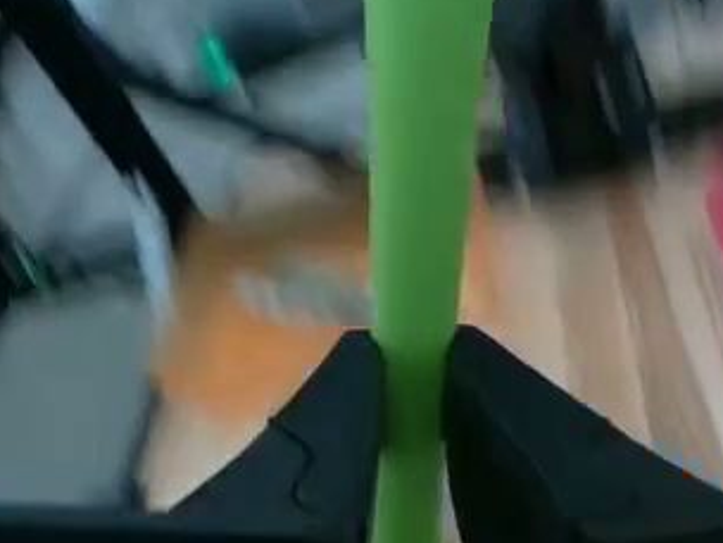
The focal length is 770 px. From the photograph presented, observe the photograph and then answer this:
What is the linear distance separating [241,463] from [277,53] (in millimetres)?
872

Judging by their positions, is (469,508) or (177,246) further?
(177,246)

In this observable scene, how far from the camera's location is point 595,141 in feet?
2.024

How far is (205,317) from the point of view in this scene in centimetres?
63.7

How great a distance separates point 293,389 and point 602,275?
24.1cm

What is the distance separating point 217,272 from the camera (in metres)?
0.677

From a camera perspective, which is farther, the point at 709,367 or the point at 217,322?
the point at 217,322

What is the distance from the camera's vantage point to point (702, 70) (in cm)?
66.0

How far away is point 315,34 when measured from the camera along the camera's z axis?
0.874 meters

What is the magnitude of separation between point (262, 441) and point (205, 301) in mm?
590

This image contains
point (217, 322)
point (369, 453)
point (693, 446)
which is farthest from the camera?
point (217, 322)

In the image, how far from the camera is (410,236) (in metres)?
0.087

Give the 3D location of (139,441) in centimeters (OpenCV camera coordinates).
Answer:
(-17.9, 13.6, 62.2)

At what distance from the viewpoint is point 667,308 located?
0.521 m

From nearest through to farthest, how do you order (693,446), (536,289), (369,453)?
(369,453) → (693,446) → (536,289)

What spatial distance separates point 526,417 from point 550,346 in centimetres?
47.5

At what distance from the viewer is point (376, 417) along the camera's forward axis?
8.0cm

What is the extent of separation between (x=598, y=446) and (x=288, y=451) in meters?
0.028

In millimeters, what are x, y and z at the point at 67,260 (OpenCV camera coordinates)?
(-323, -12, 836)

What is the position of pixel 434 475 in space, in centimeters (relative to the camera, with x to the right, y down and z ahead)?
(1.0, 2.7, 10.6)

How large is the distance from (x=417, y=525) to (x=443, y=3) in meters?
0.070

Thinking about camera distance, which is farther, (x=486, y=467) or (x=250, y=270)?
(x=250, y=270)

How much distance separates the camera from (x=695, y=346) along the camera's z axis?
493 millimetres
